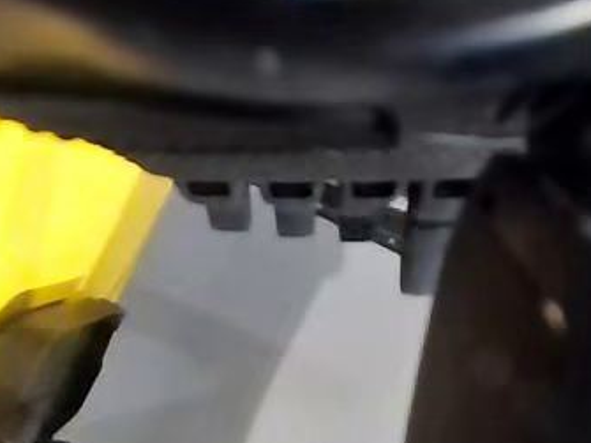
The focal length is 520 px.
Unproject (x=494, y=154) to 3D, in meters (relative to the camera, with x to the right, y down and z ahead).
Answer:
(0.022, -0.007, 0.058)

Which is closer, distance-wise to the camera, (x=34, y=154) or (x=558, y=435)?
(x=558, y=435)

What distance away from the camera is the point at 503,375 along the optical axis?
0.049 m

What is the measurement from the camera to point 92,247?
0.422m

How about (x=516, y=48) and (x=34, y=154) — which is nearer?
(x=516, y=48)

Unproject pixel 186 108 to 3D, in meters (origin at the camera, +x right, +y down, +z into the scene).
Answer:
(-0.012, -0.012, 0.059)

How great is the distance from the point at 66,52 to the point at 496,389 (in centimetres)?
5.3

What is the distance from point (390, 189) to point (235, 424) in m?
0.726

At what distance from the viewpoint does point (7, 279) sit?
319 millimetres

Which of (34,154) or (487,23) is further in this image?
(34,154)

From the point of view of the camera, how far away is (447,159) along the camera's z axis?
0.217ft

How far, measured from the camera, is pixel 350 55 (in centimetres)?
4.9

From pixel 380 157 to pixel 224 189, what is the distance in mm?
44

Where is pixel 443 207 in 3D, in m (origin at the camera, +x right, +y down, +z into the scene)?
(0.030, -0.003, 0.106)

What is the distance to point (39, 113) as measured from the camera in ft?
0.211

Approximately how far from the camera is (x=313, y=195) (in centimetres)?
11.5

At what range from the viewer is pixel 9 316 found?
1.138 ft

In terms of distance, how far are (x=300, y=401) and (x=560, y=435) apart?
0.727 metres

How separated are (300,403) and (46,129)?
0.714m

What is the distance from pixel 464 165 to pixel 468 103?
0.017 meters

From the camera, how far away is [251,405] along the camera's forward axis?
74.5 cm
